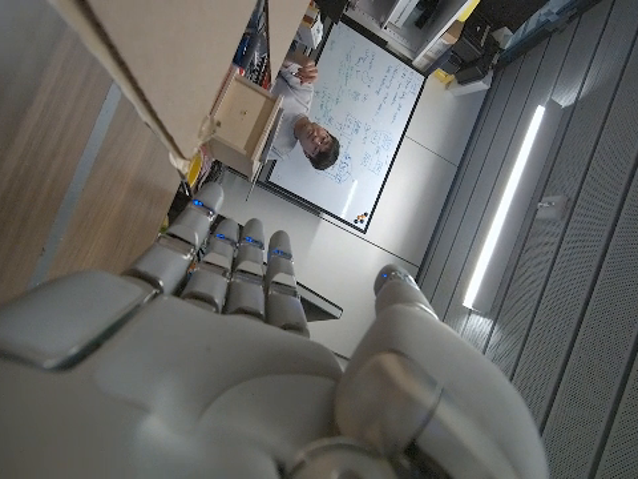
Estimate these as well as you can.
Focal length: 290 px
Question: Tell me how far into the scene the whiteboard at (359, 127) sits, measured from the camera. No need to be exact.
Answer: 7 ft

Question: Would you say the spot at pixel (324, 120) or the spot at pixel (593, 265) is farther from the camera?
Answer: The spot at pixel (324, 120)

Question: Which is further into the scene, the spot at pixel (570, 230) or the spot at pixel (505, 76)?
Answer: The spot at pixel (505, 76)

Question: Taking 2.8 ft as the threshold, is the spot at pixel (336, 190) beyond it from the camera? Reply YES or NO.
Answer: YES

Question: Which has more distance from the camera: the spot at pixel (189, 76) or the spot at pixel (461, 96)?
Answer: The spot at pixel (461, 96)

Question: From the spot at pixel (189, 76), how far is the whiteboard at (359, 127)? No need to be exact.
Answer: 7 ft

